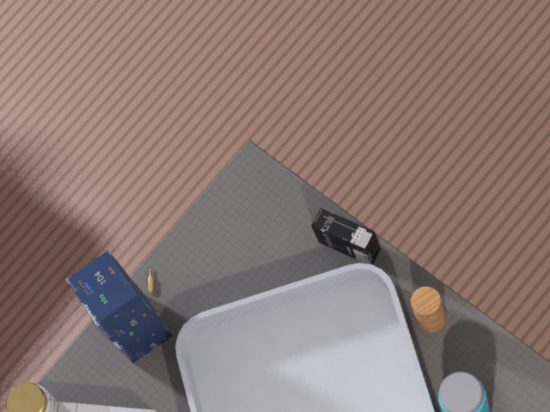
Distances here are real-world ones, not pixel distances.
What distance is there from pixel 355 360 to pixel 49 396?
1.383ft

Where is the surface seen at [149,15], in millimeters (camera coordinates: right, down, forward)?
(-269, -406, 3653)

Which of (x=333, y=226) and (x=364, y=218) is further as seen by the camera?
(x=364, y=218)

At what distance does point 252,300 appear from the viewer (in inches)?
93.02

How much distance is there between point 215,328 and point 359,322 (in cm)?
20.5

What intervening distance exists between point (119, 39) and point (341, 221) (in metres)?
1.40

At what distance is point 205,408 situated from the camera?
2376 millimetres

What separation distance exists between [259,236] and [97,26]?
1.33 meters

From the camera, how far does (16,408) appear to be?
7.587 ft

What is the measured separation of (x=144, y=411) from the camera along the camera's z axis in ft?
7.59

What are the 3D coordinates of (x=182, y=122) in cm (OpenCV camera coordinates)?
(-19.1, -17.4, 354.9)

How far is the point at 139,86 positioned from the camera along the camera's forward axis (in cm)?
359.7

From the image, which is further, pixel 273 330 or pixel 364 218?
pixel 364 218

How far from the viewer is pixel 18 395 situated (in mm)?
2319

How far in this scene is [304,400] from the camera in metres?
2.35

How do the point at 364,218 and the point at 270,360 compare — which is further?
the point at 364,218

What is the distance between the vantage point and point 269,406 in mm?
2360
